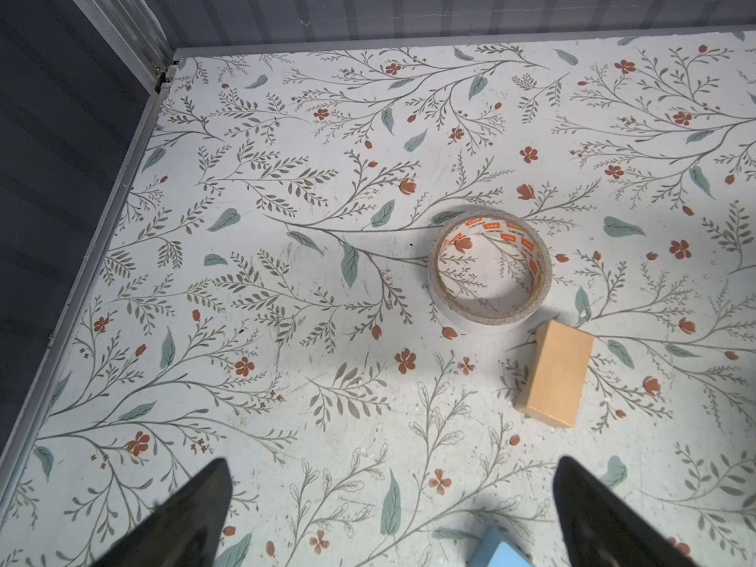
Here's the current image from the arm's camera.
The planar move that aligns the end effector with the light-blue cube at pixel column 495, row 553 is 0.059 meters to the right and 0.116 meters down.
In the pointing direction, the distance still to close between the jaws and the tape roll at pixel column 489, row 264 is 0.189 meters.
The flowered table cover at pixel column 266, row 345 sits 0.198 meters from the gripper's fingertips.
In the gripper's forward direction, the gap from the tips to the light-blue cube at pixel column 495, row 553 measures 0.039 meters.
Seen from the wrist camera, the tape roll at pixel column 489, row 264 is offset from the fingertips by 0.084 meters to the right.
